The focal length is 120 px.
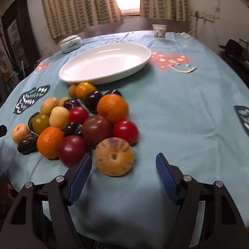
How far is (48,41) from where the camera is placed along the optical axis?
1.036 metres

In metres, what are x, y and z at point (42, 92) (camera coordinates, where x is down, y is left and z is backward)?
(-0.097, 0.242, -0.279)

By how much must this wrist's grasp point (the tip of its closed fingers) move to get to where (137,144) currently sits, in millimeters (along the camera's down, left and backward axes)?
(-12, -15, -19)

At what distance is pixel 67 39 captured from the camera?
475 mm

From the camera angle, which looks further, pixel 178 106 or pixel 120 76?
pixel 120 76

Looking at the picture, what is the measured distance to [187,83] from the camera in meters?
0.211

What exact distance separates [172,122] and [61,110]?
0.167 m

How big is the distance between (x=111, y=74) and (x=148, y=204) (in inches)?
7.99

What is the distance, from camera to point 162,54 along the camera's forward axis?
1.026 feet

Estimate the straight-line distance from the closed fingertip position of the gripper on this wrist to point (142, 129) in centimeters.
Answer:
5.0

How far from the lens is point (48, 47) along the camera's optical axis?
1115mm

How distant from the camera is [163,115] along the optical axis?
16.9 cm

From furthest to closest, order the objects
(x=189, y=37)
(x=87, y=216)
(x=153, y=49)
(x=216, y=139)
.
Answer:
1. (x=189, y=37)
2. (x=153, y=49)
3. (x=216, y=139)
4. (x=87, y=216)

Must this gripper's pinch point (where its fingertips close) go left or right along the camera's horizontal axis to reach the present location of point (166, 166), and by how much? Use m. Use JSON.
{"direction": "right", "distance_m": 0.035}

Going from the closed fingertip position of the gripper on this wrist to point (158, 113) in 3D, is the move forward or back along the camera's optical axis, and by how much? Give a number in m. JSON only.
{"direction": "forward", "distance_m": 0.044}

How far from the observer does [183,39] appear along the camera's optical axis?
0.432 m

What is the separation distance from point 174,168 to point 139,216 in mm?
59

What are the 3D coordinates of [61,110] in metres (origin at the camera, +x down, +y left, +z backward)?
(-0.023, 0.098, -0.164)

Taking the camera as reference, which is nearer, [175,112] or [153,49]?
[175,112]

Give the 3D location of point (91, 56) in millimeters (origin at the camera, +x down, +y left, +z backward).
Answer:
(-234, 114, -344)

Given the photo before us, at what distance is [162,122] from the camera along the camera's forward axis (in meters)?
0.162

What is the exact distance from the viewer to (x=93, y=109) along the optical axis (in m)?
0.182

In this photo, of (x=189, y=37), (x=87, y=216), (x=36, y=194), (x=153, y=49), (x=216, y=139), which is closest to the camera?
(x=36, y=194)

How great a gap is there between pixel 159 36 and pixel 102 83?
18.62 inches

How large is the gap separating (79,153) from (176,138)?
0.391ft

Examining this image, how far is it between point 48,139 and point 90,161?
0.067 m

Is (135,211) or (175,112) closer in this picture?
(135,211)
